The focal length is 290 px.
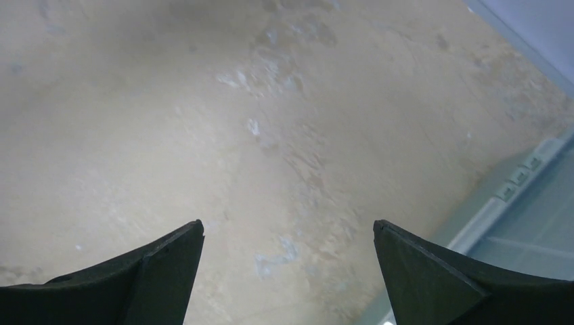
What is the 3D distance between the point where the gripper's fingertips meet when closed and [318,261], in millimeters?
234

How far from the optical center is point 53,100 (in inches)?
15.01

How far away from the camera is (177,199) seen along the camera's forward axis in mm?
367

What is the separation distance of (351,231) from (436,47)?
281 mm

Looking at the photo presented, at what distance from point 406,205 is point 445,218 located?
53 millimetres

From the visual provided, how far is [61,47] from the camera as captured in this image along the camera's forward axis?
1.286ft

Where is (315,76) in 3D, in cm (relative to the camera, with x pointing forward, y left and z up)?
(39.5, -3.0, 12.1)

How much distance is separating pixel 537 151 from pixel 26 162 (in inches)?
25.70

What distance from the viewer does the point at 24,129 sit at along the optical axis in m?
0.375

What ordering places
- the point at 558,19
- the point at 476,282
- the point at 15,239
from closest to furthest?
the point at 476,282, the point at 15,239, the point at 558,19

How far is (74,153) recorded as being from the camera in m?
0.372

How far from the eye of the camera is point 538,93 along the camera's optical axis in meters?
0.401

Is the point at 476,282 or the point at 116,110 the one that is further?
the point at 116,110

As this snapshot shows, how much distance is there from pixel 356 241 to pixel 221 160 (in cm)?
19.9

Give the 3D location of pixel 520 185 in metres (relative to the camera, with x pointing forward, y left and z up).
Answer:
(0.359, -0.282, -0.023)

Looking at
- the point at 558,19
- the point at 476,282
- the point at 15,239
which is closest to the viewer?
the point at 476,282

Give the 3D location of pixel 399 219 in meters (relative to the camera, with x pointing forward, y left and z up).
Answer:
(0.371, -0.136, -0.067)

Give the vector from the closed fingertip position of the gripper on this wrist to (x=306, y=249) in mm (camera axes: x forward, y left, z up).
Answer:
(215, -20, -76)

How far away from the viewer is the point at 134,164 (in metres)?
0.372

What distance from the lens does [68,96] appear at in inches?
15.06

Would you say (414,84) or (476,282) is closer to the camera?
(476,282)

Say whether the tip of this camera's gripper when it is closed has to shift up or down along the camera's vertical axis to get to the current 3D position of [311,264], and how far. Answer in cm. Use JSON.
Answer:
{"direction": "down", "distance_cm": 9.4}

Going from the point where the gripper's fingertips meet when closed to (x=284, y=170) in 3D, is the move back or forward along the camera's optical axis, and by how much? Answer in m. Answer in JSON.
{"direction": "forward", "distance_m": 0.228}

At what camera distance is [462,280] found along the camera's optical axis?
7.2cm

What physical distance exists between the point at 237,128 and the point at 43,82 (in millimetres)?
266

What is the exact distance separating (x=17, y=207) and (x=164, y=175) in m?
0.183

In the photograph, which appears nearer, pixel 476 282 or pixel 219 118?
pixel 476 282
